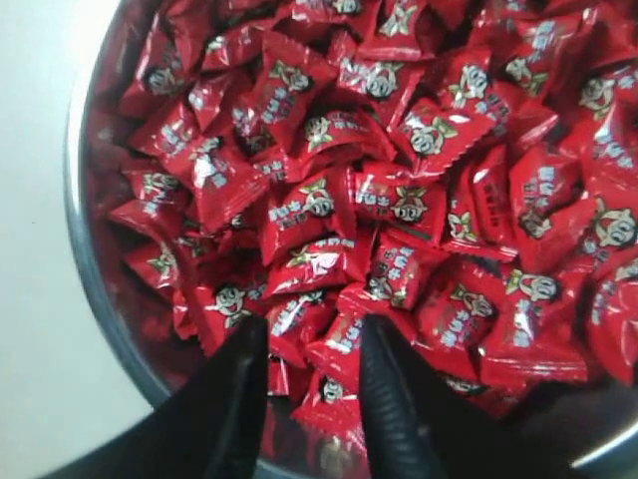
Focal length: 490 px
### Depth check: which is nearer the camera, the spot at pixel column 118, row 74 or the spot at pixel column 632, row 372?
spot at pixel column 632, row 372

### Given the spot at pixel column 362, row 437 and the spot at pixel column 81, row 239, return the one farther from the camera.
spot at pixel column 81, row 239

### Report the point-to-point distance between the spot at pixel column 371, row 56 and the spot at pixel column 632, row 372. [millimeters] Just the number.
125

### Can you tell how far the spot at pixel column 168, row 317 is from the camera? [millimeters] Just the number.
192

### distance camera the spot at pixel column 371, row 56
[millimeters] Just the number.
173

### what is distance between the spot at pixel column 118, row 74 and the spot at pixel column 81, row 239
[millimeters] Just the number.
67

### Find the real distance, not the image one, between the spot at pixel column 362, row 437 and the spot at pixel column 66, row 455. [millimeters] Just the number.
151

